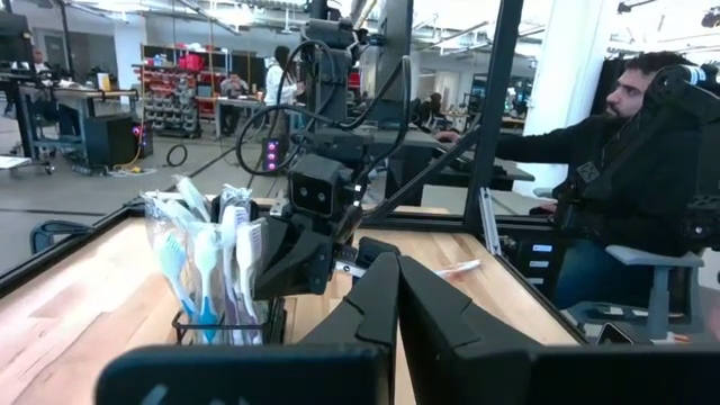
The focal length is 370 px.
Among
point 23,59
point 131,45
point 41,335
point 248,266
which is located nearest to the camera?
point 248,266

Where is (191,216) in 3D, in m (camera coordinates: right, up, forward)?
(-0.113, -0.007, 0.239)

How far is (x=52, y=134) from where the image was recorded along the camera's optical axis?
312.8 cm

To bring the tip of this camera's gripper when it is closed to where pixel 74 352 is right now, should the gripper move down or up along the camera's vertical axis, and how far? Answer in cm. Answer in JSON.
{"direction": "down", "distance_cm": 12.9}

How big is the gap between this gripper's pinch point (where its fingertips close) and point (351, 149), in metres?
0.27

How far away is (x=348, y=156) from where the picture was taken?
365 mm

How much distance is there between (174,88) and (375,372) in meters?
4.50

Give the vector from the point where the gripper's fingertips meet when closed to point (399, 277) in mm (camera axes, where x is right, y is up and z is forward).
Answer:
(-1, 2, -21)

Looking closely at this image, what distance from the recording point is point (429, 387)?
7.2 cm

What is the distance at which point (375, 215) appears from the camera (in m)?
0.77

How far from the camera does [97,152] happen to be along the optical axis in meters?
3.07

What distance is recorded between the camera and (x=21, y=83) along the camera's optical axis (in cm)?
285.4

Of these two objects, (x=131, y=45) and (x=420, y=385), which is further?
(x=131, y=45)

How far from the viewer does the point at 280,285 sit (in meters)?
0.29

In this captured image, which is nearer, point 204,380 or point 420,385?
point 204,380

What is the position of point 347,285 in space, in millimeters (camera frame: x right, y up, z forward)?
(-24, -118, 539)

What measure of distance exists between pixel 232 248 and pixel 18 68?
380.7 centimetres

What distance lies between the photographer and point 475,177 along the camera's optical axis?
75.0 centimetres

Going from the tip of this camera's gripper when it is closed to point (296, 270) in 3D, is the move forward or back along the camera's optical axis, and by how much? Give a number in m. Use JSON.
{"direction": "forward", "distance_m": 0.199}

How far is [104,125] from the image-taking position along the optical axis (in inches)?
119.30

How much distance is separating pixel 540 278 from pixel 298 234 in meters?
0.69

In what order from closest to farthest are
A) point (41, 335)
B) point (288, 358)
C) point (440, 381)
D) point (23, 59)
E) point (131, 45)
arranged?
point (288, 358) < point (440, 381) < point (41, 335) < point (23, 59) < point (131, 45)

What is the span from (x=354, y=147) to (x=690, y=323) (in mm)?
1354

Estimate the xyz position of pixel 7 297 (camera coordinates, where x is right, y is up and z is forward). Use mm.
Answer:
(-423, -110, 429)

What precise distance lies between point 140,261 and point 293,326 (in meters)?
0.28

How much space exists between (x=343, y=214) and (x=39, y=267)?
0.45 metres

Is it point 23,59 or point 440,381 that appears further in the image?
point 23,59
